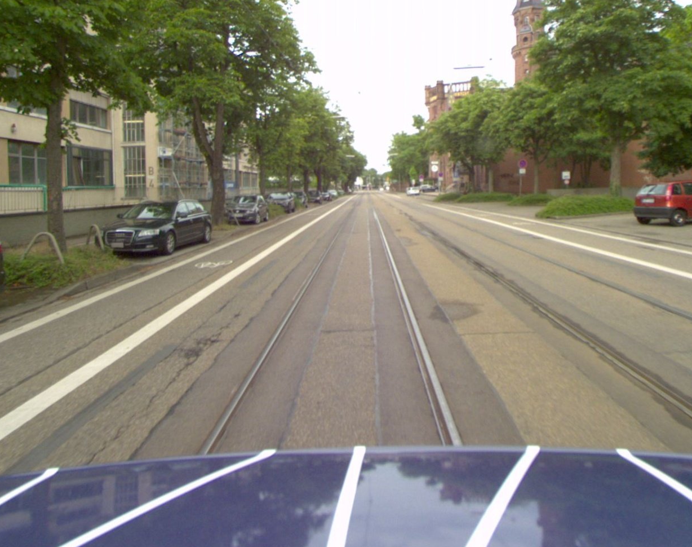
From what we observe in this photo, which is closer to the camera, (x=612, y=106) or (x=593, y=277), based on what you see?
(x=593, y=277)

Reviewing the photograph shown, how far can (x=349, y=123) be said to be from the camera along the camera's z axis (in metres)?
61.6

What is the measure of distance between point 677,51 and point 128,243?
77.1ft

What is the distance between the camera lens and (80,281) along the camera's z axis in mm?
9556

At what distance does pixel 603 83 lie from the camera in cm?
2058

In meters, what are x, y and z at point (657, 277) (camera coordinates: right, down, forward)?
(5.22, 0.04, 8.52)

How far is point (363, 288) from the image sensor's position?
27.8ft

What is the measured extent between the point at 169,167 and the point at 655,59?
111ft

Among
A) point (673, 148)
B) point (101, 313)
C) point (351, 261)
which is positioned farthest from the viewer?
point (673, 148)

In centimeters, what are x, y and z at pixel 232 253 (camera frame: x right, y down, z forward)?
(-305, -60, 1419)

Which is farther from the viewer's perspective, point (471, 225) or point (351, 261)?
point (471, 225)

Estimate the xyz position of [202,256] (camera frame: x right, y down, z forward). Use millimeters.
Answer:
(-3867, -529, 14142)

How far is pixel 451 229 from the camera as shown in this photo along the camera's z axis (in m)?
18.0

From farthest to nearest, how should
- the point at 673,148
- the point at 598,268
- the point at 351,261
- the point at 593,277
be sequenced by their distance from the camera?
the point at 673,148 → the point at 351,261 → the point at 598,268 → the point at 593,277

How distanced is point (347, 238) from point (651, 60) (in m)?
15.6

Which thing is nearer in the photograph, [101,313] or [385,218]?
[101,313]

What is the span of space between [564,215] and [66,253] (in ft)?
59.0

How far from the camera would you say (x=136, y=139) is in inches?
1633

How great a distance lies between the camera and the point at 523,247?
12758mm

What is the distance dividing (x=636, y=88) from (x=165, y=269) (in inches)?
713

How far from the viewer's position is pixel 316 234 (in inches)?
707

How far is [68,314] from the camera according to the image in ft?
26.0

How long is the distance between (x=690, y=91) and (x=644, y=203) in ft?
31.0
